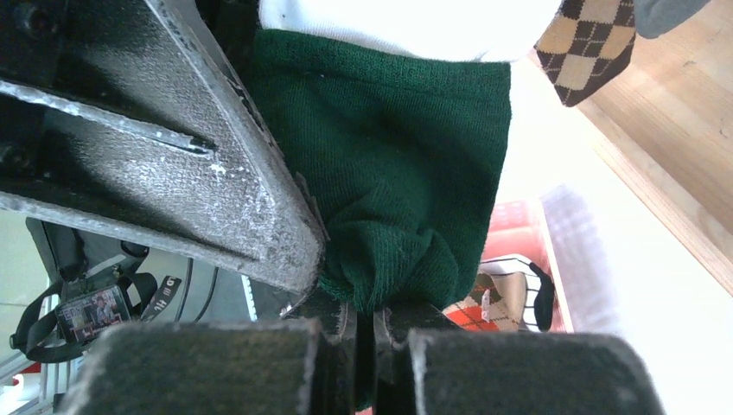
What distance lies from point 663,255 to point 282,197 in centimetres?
43.4

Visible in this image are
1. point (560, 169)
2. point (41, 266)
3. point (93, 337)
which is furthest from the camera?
point (41, 266)

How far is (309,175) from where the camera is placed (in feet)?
0.374

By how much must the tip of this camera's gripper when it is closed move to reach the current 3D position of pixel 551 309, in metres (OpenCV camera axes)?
(0.164, 0.074, 0.182)

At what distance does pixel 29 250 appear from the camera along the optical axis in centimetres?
80.6

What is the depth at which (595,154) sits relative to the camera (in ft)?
1.409

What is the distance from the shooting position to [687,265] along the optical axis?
363mm

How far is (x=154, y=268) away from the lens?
633 millimetres

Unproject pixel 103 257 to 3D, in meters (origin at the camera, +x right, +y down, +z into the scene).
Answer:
(-0.453, 0.085, 0.628)

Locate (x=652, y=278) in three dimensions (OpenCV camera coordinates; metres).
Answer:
(0.284, 0.072, 0.371)

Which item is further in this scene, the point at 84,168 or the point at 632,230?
the point at 632,230

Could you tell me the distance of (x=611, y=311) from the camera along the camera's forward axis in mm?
375

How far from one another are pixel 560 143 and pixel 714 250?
0.606ft

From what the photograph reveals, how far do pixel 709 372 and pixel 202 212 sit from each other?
44.7 cm

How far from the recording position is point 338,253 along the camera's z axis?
100 mm

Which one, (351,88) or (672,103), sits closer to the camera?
(351,88)

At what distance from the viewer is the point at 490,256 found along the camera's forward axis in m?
0.435

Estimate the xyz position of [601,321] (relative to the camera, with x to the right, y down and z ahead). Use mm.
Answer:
(235, 116, 375)

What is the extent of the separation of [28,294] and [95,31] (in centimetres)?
95.4

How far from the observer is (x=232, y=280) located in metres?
0.572

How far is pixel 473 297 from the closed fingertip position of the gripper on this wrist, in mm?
243

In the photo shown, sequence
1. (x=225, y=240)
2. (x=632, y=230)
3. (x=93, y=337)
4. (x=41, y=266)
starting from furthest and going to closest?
(x=41, y=266) > (x=93, y=337) > (x=632, y=230) > (x=225, y=240)

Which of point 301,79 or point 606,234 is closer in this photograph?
point 301,79

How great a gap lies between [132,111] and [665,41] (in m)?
0.563

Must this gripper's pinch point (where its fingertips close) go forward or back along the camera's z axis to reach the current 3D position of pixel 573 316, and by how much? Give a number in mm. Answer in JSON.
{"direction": "forward", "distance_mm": 237}

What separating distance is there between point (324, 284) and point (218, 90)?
5.1cm

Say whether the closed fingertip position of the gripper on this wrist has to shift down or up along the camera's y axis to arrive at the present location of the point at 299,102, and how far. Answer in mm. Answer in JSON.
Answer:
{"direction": "up", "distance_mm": 50}
